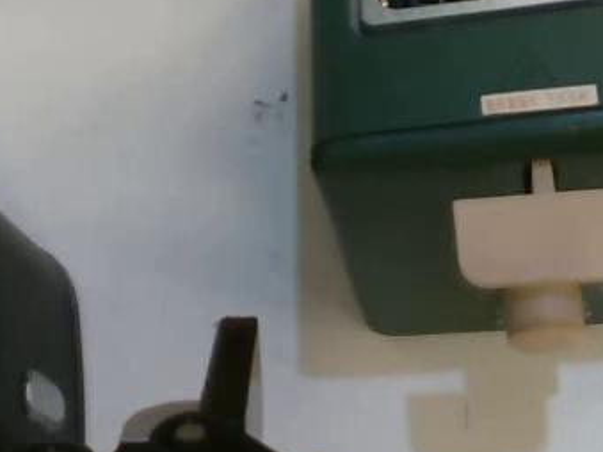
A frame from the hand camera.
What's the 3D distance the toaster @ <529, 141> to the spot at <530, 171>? 13 mm
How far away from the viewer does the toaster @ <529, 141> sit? 290 mm
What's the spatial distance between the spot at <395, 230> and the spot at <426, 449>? 120 mm
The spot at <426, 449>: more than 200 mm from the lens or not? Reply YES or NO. YES
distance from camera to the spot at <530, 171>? 300 mm
